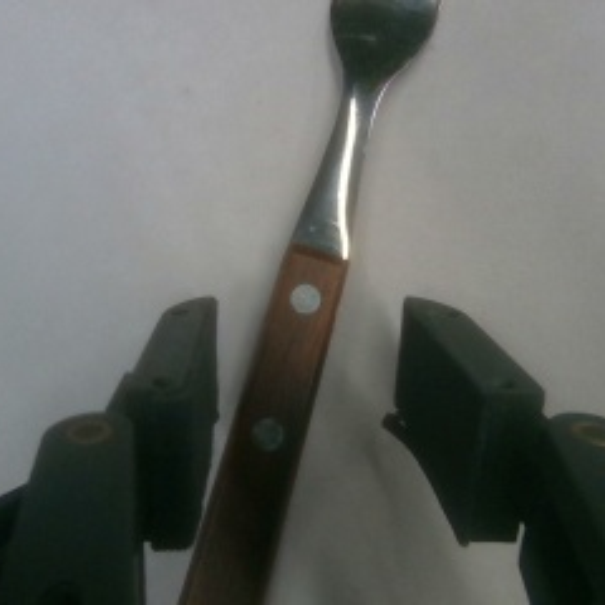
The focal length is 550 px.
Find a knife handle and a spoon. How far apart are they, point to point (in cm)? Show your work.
Knife handle: pixel (235, 548), depth ≈ 10.2 cm
Spoon: pixel (379, 28), depth ≈ 12.3 cm
Difference in the image plane ≈ 11.2 cm
Depth difference = 12.3 - 10.2 = 2.1 cm
Total distance = √(difference in the image plane² + depth difference²) = √(11.2² + 2.1²) = 11.4 cm
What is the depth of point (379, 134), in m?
0.122
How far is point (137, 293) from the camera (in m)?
0.119
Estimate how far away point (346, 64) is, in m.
0.122
